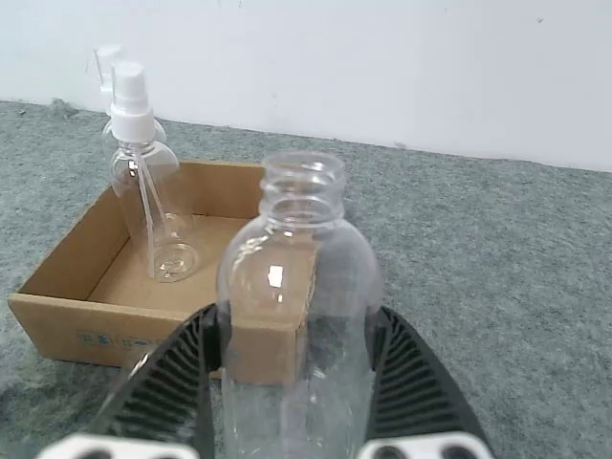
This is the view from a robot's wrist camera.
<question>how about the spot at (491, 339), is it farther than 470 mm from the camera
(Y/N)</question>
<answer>N</answer>
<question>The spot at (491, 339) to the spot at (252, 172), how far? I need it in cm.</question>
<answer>24.9 cm</answer>
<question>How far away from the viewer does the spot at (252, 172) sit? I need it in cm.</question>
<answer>40.3 cm</answer>
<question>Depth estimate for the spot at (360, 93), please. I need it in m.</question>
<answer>0.537 m</answer>
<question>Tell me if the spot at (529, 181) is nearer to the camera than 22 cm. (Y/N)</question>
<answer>N</answer>
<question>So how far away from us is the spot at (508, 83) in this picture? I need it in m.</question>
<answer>0.491 m</answer>
